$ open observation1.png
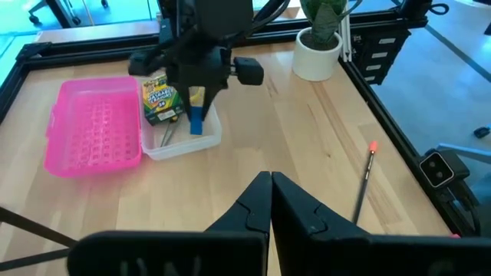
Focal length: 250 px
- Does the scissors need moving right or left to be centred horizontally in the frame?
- Right.
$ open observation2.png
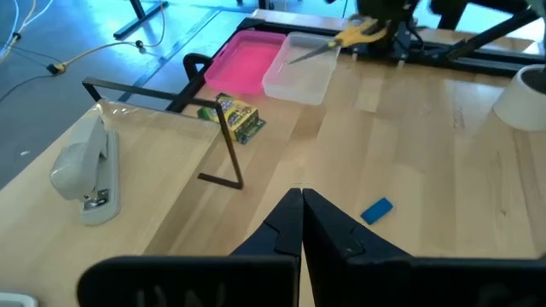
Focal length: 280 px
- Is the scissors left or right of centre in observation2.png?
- Right.
